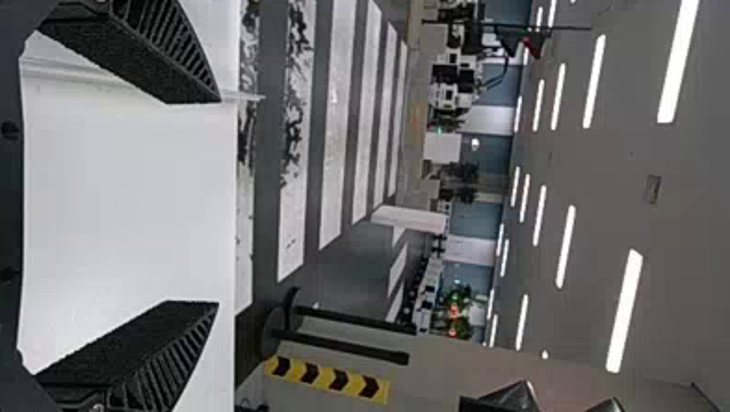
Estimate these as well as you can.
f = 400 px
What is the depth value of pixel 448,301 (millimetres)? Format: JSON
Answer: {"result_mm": 10563}
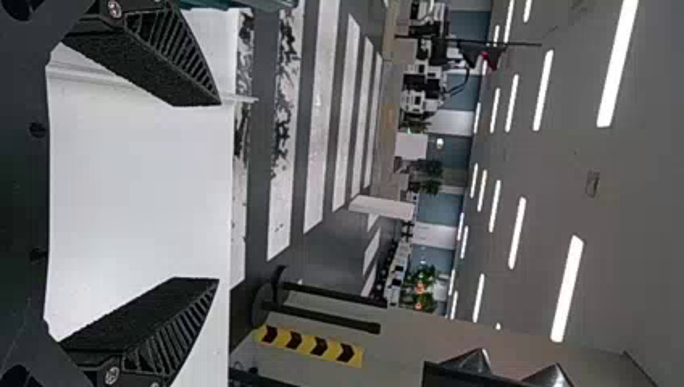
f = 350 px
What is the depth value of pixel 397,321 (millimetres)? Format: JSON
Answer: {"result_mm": 2814}
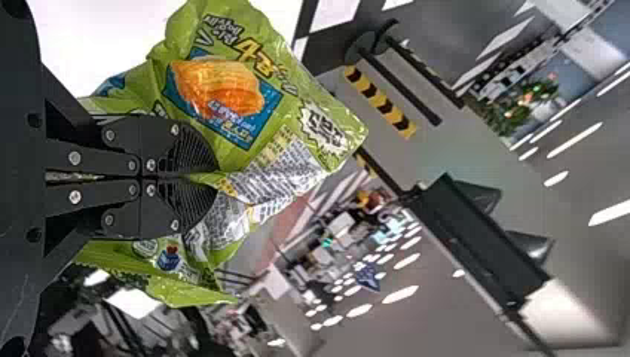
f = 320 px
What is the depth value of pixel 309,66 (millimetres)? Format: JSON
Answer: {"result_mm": 2297}
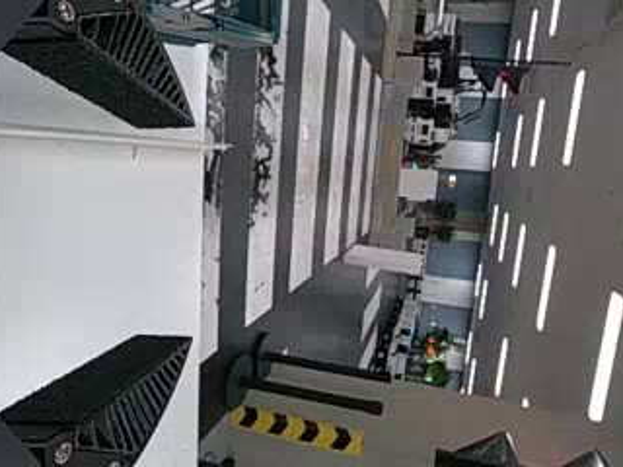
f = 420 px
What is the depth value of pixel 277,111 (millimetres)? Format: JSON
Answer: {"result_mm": 2682}
